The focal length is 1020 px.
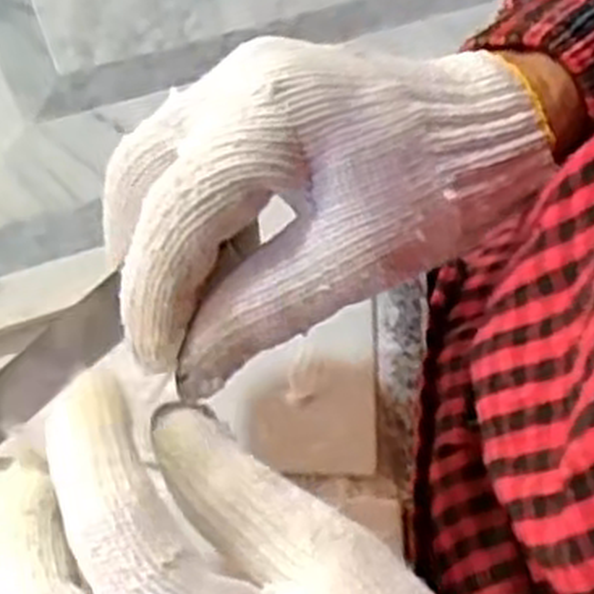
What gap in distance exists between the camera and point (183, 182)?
0.26 m

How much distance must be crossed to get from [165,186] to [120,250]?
0.03 m

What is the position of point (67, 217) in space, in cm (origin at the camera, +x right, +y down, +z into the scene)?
(-9.1, -3.2, 40.0)

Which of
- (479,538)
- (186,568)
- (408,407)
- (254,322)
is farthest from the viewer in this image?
(408,407)

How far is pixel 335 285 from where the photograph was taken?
276 mm

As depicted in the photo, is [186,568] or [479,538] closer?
[186,568]

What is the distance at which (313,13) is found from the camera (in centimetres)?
45.7

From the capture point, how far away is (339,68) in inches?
10.76

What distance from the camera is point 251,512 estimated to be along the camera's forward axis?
10.42 inches

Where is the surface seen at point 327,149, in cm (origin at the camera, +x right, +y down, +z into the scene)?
(0.8, -3.9, 26.6)

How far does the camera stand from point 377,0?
46.1cm

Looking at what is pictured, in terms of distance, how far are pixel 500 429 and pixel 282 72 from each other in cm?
10.8

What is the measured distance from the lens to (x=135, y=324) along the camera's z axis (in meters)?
0.28

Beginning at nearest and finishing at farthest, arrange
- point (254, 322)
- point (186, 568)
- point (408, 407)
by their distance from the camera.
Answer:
point (186, 568)
point (254, 322)
point (408, 407)

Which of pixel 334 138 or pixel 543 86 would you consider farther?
pixel 543 86

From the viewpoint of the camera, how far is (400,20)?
0.46m

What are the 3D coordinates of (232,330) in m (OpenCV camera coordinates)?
(-0.018, 0.009, 0.278)

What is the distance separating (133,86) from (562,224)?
23.5 cm

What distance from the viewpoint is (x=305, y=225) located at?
0.28 metres

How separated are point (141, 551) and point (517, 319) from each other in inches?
4.32

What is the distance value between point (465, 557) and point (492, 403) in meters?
0.09

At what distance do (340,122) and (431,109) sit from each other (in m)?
0.03
